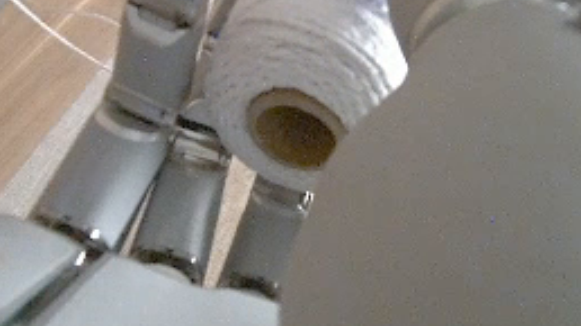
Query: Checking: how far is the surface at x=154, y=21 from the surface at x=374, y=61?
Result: 1.8 inches.
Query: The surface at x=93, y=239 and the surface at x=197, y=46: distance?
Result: 1.7 inches.
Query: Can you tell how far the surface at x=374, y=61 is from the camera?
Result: 4.0 inches.
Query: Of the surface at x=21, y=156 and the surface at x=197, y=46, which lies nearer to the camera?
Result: The surface at x=197, y=46.
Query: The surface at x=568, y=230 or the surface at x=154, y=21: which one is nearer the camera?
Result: The surface at x=568, y=230.
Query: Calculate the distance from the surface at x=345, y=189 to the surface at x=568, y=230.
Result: 1.0 inches.
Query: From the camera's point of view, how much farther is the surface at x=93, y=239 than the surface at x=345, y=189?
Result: 1.2 inches.
